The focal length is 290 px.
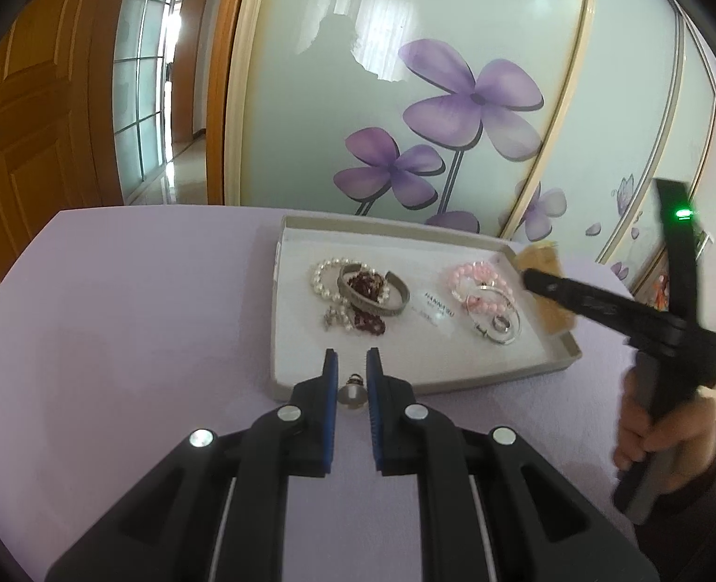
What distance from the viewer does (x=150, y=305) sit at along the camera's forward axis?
0.648 feet

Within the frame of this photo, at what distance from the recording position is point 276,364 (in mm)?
187

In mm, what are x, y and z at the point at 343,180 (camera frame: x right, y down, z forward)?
(-34, -271, 668)

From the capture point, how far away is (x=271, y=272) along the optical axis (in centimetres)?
25.9

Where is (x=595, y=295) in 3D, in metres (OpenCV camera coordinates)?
(0.135, 0.003, 0.121)

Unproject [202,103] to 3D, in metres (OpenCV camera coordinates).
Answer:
(-1.864, -2.259, 2.524)

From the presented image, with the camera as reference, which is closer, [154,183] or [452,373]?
[452,373]

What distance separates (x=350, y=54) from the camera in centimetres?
44.9

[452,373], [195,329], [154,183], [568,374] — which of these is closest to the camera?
[195,329]

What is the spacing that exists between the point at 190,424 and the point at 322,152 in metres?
0.616

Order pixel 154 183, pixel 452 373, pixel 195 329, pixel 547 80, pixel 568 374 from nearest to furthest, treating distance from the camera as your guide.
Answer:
1. pixel 195 329
2. pixel 452 373
3. pixel 568 374
4. pixel 547 80
5. pixel 154 183

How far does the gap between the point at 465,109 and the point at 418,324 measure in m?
0.599

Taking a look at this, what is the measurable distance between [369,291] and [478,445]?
7.55 inches

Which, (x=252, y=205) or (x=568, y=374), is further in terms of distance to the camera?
(x=252, y=205)

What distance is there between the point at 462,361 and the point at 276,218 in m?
0.258

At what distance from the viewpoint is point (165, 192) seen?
1.770m

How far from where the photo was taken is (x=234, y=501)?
42 millimetres

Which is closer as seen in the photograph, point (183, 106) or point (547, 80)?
point (547, 80)

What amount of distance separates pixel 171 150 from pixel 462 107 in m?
2.944

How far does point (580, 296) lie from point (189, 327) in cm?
26.9

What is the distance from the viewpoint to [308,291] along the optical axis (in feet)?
0.815

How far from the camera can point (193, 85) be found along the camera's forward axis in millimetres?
2155

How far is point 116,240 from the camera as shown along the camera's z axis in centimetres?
24.0
